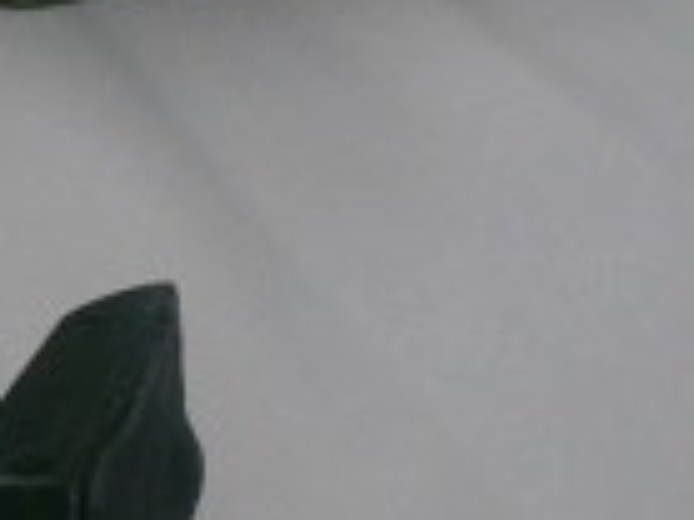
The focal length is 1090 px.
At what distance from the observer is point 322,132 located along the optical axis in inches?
12.23

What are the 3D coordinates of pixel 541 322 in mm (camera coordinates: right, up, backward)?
(47, -15, -264)

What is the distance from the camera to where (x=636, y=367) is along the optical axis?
25.6 cm

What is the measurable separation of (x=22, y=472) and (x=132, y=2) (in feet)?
0.980

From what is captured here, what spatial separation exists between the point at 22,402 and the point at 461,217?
0.722ft

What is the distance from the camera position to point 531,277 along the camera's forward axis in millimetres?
276

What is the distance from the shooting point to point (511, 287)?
0.272 meters

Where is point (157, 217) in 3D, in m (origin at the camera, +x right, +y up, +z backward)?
(-0.048, 0.011, -0.275)

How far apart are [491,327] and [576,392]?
0.085ft

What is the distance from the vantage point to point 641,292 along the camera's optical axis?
27.6 cm

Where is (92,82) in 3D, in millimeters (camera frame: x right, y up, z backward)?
(-73, 51, -314)

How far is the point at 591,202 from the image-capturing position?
0.301 m

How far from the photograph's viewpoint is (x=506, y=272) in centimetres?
27.5

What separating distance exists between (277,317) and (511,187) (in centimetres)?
8.6

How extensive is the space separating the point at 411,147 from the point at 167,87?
0.073 meters

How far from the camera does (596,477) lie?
0.752ft

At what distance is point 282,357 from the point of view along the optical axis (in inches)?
9.64
